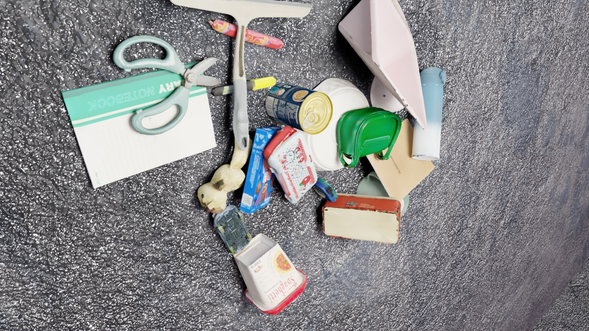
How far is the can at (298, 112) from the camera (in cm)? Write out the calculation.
Endpoints: (266, 96), (331, 118)
True size ~ 12.4 cm
Apparent size = sqrt((331 - 266)**2 + (118 - 96)**2) = 69 px
Focal length ~ 420 px
Distance = focal length * true size / apparent size = 420 * 12.4 / 69 = 75.5 cm
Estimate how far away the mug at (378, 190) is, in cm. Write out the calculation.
Endpoints: (360, 181), (408, 205)
True size ~ 12.9 cm
Apparent size = sqrt((408 - 360)**2 + (205 - 181)**2) = 54 px
Distance = focal length * true size / apparent size = 420 * 12.9 / 54 = 100.3 cm
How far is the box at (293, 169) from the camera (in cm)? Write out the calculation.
Endpoints: (277, 133), (307, 191)
True size ~ 12.6 cm
Apparent size = sqrt((307 - 277)**2 + (191 - 133)**2) = 65 px
Distance = focal length * true size / apparent size = 420 * 12.6 / 65 = 81.4 cm
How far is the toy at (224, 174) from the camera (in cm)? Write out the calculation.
Endpoints: (252, 141), (200, 205)
True size ~ 14.6 cm
Apparent size = sqrt((252 - 200)**2 + (205 - 141)**2) = 82 px
Distance = focal length * true size / apparent size = 420 * 14.6 / 82 = 74.8 cm
